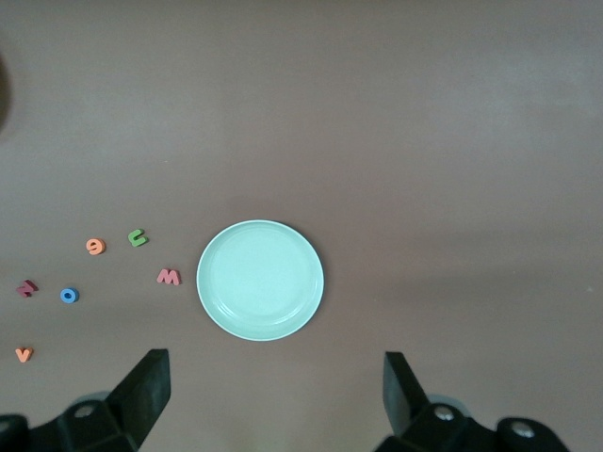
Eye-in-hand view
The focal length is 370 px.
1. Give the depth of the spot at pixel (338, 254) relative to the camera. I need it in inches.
23.0in
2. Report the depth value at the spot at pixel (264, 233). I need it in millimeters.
573mm
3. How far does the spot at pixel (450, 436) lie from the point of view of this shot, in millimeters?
94mm
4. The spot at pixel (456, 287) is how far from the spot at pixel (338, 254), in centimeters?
20.1cm
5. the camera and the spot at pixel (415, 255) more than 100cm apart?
No
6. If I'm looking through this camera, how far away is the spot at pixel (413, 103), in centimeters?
54.3cm
